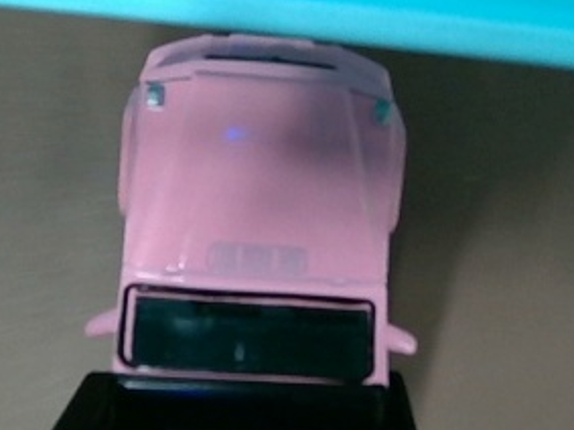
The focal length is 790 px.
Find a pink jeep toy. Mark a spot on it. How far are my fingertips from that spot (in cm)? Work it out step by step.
Where the fingertips would meet: pixel (247, 414), depth ≈ 16.4 cm
Pink jeep toy: pixel (264, 145), depth ≈ 13.8 cm
Forward = object depth − fingertip depth = 13.8 − 16.4 = -2.6 cm
Right of the fingertips ≈ 0.5 cm
Down from the fingertips ≈ -5.7 cm
Distance = √(forward² + right² + down²) = √((-2.6)² + 0.5² + (-5.7)²) = 6.3 cm
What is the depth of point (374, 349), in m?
0.133
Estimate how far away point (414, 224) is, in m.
0.189
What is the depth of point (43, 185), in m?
0.186
